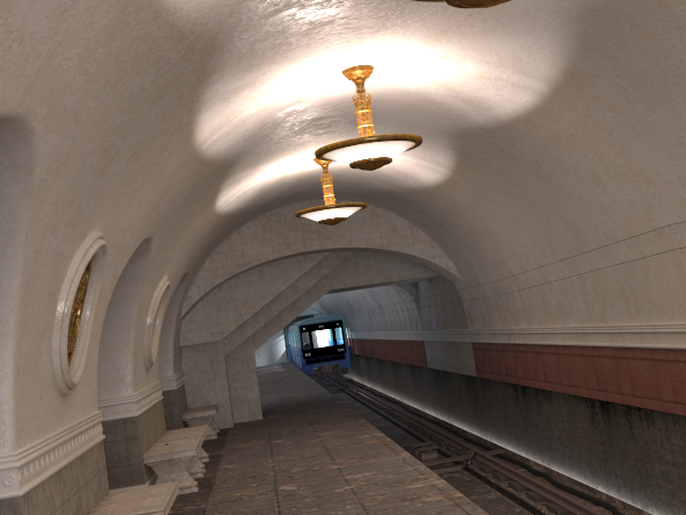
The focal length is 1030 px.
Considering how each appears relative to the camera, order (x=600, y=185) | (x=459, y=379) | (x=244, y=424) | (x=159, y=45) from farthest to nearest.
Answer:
(x=459, y=379) > (x=244, y=424) > (x=600, y=185) > (x=159, y=45)

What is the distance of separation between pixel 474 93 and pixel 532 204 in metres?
2.91

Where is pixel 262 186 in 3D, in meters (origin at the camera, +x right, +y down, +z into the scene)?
(-1.18, -1.05, 15.32)

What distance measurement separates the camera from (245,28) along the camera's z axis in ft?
23.1

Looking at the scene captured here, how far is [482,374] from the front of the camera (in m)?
19.5

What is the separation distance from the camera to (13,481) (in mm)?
6142

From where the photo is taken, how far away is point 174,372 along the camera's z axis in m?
18.3

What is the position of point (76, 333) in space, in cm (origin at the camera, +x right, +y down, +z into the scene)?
(-209, 59, 826)

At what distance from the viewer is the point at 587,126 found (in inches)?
373

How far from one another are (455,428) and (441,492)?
13720 mm

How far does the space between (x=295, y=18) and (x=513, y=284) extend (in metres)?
9.19

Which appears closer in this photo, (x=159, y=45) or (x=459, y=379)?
(x=159, y=45)

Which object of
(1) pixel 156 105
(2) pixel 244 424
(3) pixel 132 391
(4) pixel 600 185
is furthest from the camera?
(2) pixel 244 424

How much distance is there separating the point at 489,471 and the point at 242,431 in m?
4.84

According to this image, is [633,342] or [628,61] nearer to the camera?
[628,61]

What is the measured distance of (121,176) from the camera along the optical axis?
772 centimetres

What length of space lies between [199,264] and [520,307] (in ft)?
18.5

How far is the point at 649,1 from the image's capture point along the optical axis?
677 cm

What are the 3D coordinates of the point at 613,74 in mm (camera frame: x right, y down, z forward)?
(2184, -1472, 8172)

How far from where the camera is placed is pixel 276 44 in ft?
25.9

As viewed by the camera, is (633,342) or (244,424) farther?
(244,424)

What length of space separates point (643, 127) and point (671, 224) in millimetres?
1174

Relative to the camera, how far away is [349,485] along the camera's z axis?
10912 mm
